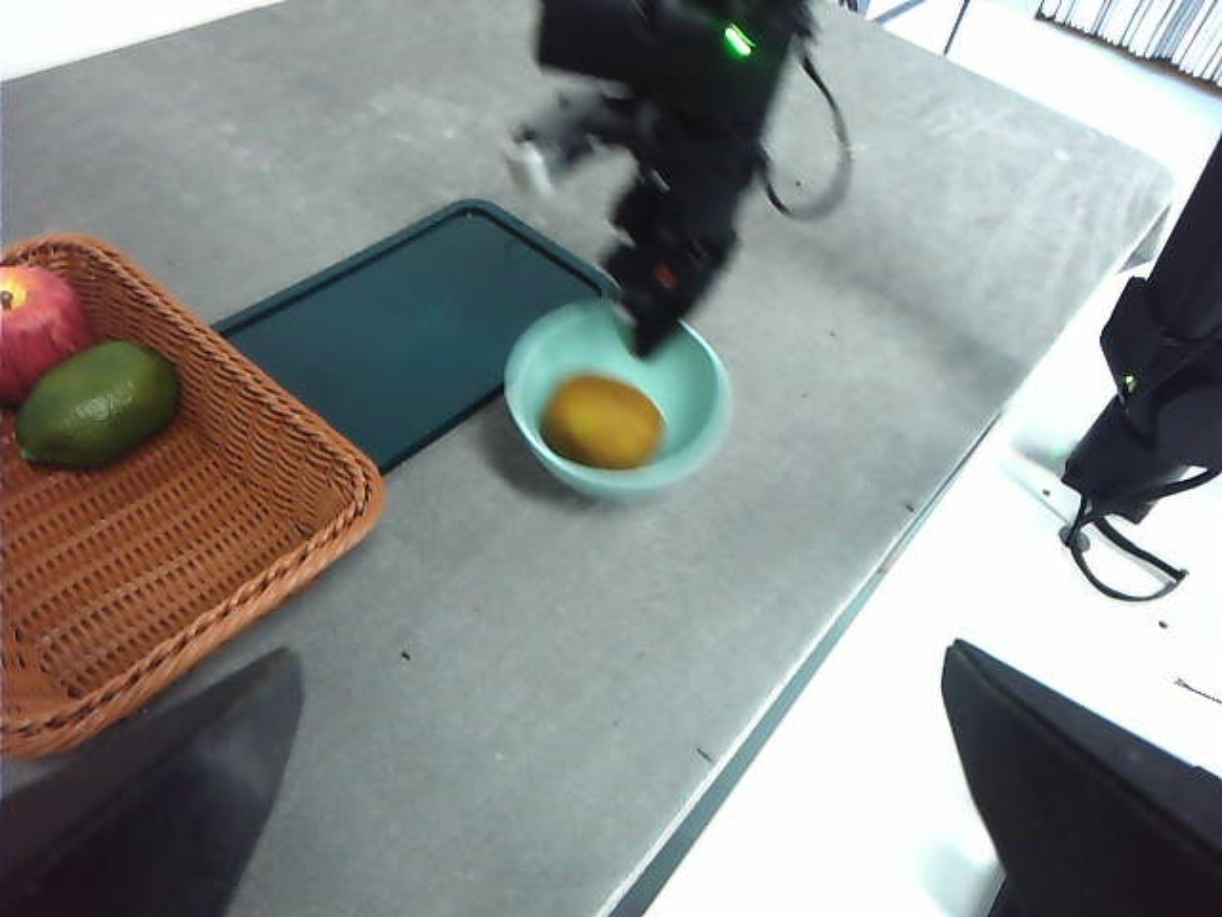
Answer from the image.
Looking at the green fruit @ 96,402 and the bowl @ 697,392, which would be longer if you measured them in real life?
The bowl.

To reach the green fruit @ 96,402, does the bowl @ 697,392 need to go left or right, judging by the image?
Left.

